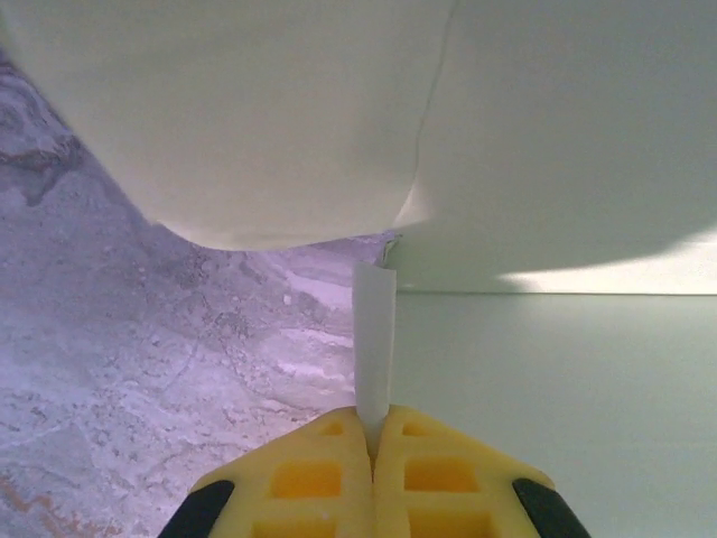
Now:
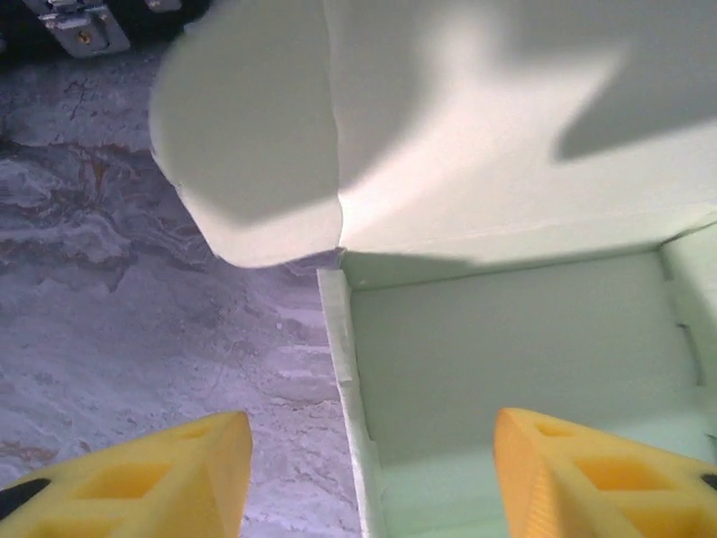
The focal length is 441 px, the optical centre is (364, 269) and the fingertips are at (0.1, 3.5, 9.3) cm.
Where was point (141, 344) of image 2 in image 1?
[72, 295]
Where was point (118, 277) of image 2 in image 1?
[45, 184]
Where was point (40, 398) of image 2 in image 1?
out of view
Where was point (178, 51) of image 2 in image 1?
out of view
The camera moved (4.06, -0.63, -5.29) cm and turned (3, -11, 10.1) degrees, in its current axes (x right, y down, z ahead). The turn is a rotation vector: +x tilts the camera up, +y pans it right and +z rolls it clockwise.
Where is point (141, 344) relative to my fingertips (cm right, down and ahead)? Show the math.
Match in image 1: (72, 295)
Lens distortion: small
Corrected for the turn = (72, 295) rotated by (-3, 11, -10.1) degrees = (189, 354)
Disparity in x = 189 - 141 = 48 px
Pixels from centre = 189 - 364 = -175 px
Depth = (focal length * move right - pixels from centre * move ahead) / disparity = (441 * 4.06 - (-175) * (-5.29)) / 48 = (1790.46 - 925.75) / 48 = 864.71 / 48 = 18.0 cm
Right of the camera = (x - centre x) * depth / focal length = (141 - 364) * 18.0 / 441 = -9.1 cm
Down from the camera = (y - centre y) * depth / focal length = (344 - 269) * 18.0 / 441 = 3.1 cm
From the fingertips = (right, down, depth) - fingertips = (-9.1, 3.1, 18.0) - (0.1, 3.5, 9.3) = (-9.2, -0.4, 8.7) cm
Between the fingers? no
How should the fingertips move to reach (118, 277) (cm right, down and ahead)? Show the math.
Match in image 1: (45, 184)
Lens distortion: small
Corrected for the turn = (45, 184) rotated by (-3, 11, -10.1) degrees = (154, 259)
Disparity in x = 154 - 118 = 36 px
Pixels from centre = 154 - 364 = -210 px
Depth = (focal length * move right - pixels from centre * move ahead) / disparity = (441 * 4.06 - (-210) * (-5.29)) / 36 = (1790.46 - 1110.9) / 36 = 679.56 / 36 = 18.9 cm
Right of the camera = (x - centre x) * depth / focal length = (118 - 364) * 18.9 / 441 = -10.5 cm
Down from the camera = (y - centre y) * depth / focal length = (277 - 269) * 18.9 / 441 = 0.3 cm
From the fingertips = (right, down, depth) - fingertips = (-10.5, 0.3, 18.9) - (0.1, 3.5, 9.3) = (-10.6, -3.2, 9.6) cm
Between the fingers? no
